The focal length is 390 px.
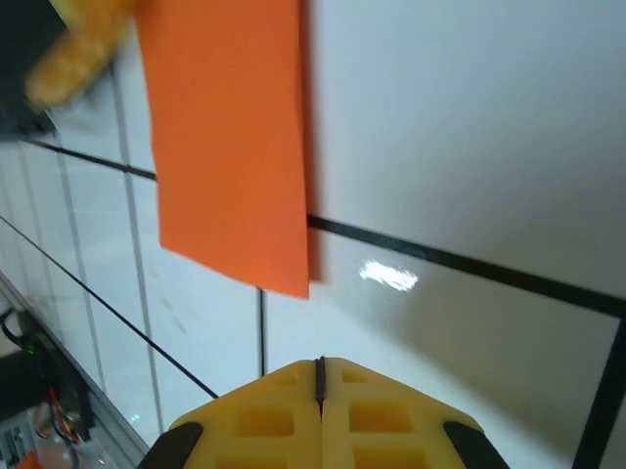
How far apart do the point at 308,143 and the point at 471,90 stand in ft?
0.150

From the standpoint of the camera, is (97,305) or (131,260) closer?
(131,260)

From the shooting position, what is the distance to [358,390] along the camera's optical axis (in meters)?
0.074

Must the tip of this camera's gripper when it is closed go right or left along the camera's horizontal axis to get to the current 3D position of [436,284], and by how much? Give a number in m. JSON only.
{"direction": "right", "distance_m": 0.028}

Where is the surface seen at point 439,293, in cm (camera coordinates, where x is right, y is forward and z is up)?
(3.0, 9.2, -1.3)

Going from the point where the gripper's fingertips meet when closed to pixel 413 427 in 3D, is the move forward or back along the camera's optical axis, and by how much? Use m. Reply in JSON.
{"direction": "back", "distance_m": 0.030}

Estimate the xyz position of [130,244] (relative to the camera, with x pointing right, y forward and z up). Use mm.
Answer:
(-99, 209, -3)

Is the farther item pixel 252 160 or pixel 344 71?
pixel 252 160

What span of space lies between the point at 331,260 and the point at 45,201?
291mm

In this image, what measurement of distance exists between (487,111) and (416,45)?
2.1 centimetres

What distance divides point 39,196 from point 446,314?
34.2 cm

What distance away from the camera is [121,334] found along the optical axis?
255 millimetres

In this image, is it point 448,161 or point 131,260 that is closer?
point 448,161

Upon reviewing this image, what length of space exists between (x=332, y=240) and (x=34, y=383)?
0.424 m

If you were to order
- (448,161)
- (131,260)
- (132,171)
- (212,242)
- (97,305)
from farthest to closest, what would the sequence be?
(97,305), (131,260), (132,171), (212,242), (448,161)

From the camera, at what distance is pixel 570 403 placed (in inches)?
3.08

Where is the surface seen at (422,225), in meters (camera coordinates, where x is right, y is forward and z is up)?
(0.026, 0.092, 0.003)

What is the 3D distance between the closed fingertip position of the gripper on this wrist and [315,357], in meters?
0.035

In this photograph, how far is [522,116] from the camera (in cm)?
7.2

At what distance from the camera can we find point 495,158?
77 mm

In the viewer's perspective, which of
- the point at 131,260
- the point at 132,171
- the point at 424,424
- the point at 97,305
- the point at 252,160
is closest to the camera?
the point at 424,424

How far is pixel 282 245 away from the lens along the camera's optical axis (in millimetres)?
122

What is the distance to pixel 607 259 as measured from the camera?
69mm

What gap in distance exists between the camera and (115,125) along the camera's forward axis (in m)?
0.188

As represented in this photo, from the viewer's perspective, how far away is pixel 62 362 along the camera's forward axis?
1.240 ft

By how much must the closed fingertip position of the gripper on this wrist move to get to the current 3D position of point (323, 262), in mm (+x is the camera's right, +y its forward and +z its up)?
(1, 22, 27)
